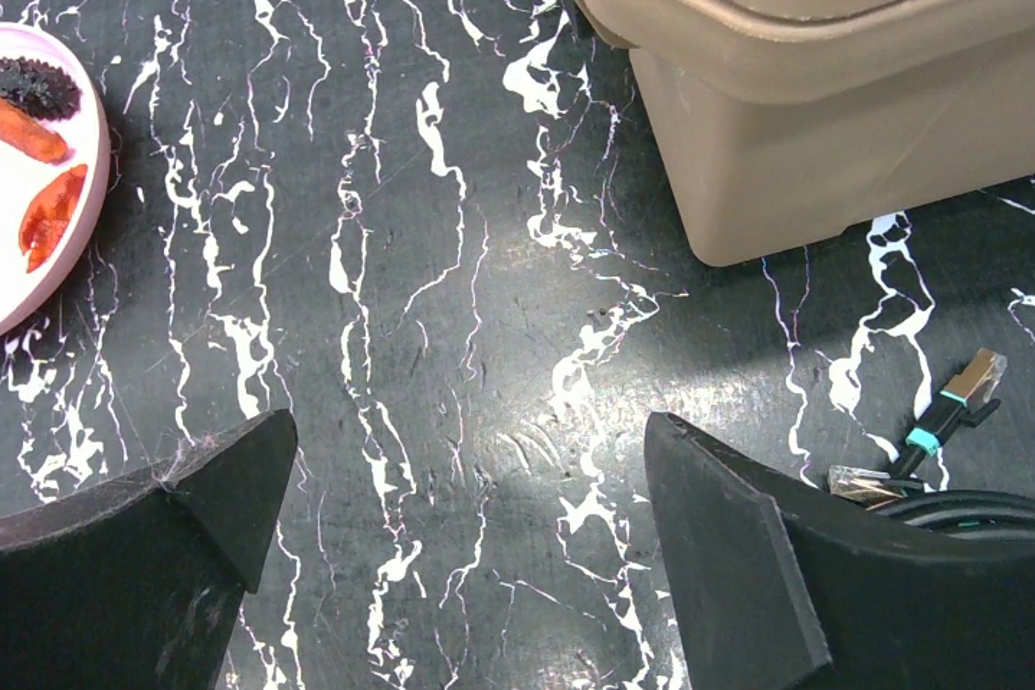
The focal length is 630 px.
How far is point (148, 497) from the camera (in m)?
0.089
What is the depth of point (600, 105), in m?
0.289
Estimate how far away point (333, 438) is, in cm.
28.3
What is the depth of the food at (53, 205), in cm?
33.5
